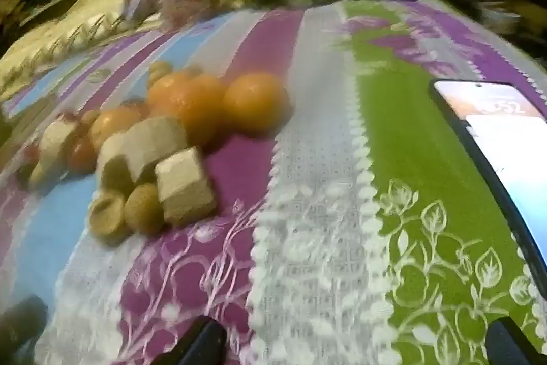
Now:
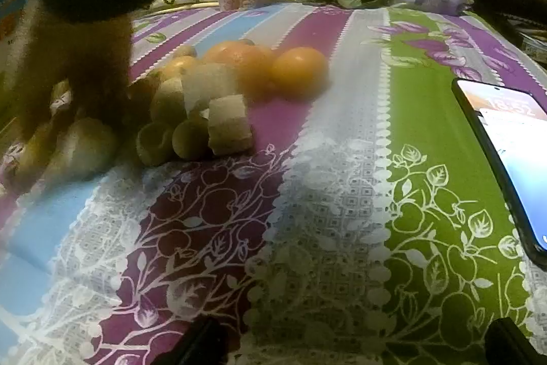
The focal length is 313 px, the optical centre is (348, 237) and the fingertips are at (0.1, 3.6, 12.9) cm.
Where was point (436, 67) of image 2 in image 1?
[406, 69]
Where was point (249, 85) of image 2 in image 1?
[201, 127]
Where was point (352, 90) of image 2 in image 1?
[318, 114]
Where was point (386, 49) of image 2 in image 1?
[347, 52]
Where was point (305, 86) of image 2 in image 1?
[265, 119]
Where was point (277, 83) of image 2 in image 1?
[233, 119]
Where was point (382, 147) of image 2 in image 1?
[365, 185]
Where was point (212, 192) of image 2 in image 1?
[179, 268]
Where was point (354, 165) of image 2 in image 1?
[337, 218]
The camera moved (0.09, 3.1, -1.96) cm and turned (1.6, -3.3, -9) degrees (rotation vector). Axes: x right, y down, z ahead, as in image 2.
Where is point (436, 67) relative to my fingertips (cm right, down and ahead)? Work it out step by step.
Same point in image 1: (406, 69)
Lens distortion: too large to triangulate
Depth by eye ≈ 23.1 cm
Right of the camera ≈ 7.5 cm
Down from the camera ≈ -14.4 cm
Offset = (right, down, depth) − fingertips = (7.5, -14.4, 23.1) − (0.1, 3.6, 12.9) = (7.4, -18.0, 10.2) cm
Between the fingers? no
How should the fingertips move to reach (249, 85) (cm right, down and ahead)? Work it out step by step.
Same point in image 1: (201, 127)
Lens distortion: too large to triangulate
Depth by eye ≈ 17.5 cm
Right of the camera ≈ -6.2 cm
Down from the camera ≈ -9.6 cm
Offset = (right, down, depth) − fingertips = (-6.2, -9.6, 17.5) − (0.1, 3.6, 12.9) = (-6.3, -13.2, 4.6) cm
Between the fingers? no
